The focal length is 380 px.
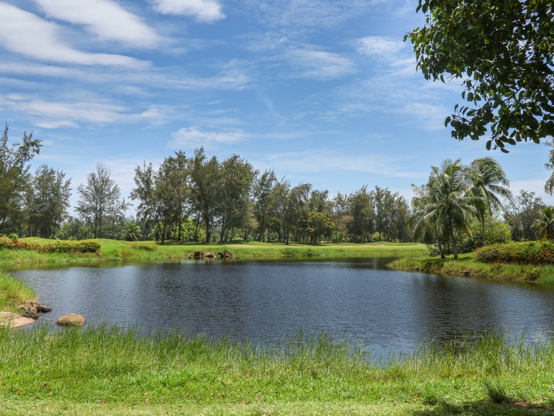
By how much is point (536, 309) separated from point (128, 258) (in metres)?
54.5

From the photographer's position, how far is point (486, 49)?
7.23 metres

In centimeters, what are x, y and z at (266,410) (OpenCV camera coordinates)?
(-21, 382, 718)

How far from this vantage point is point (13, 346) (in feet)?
36.7

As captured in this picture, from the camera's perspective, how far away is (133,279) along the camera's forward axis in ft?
118

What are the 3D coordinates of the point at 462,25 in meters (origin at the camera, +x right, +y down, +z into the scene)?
(3.31, -3.26, 6.93)

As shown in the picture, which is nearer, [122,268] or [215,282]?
[215,282]

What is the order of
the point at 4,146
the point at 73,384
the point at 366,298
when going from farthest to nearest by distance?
the point at 4,146
the point at 366,298
the point at 73,384

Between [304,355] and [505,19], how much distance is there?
10.1m

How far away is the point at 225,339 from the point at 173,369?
5929mm

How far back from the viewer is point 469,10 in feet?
24.2

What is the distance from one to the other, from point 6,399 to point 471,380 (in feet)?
34.0

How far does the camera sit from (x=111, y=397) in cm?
790

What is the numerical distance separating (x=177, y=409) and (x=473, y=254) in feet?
151

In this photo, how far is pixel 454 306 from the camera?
24.3 metres

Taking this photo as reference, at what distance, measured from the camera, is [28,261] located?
1912 inches

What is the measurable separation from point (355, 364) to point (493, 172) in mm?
47310

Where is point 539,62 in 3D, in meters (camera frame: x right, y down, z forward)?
(4.79, -2.66, 7.12)

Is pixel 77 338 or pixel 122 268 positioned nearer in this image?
pixel 77 338

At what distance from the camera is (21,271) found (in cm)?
3861

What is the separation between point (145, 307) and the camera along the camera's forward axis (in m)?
22.9

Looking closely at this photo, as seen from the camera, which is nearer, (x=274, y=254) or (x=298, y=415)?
(x=298, y=415)

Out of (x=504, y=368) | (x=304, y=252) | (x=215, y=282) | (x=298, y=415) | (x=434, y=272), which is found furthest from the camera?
(x=304, y=252)
